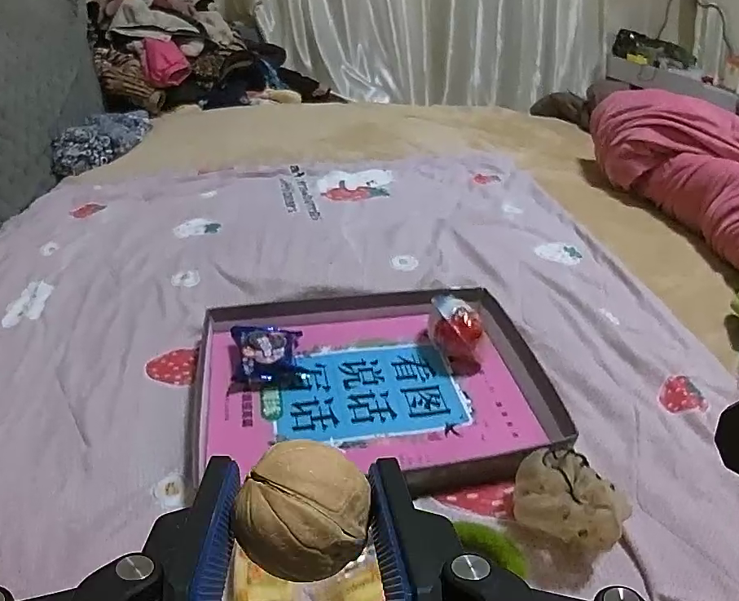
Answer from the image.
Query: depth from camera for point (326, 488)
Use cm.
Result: 9.9 centimetres.
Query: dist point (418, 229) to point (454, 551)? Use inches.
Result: 25.6 inches.
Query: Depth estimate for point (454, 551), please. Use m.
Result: 0.084 metres.
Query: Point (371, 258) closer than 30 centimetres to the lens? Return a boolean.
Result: False
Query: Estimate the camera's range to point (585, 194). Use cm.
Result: 94.5 centimetres.
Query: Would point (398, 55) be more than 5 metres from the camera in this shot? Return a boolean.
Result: False
